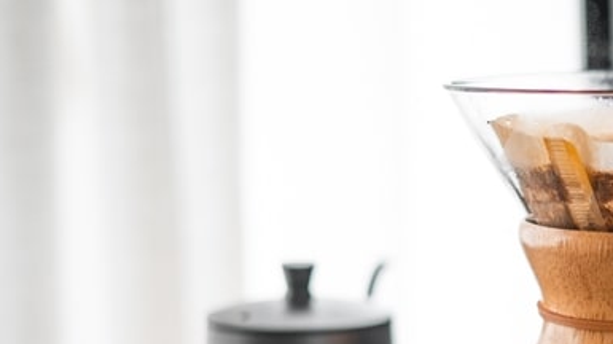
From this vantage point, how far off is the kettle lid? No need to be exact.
43 inches.

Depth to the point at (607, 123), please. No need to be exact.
36 inches.

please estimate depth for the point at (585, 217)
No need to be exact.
36 inches.

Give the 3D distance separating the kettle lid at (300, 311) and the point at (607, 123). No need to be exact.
9 inches.

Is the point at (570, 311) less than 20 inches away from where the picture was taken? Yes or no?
No.

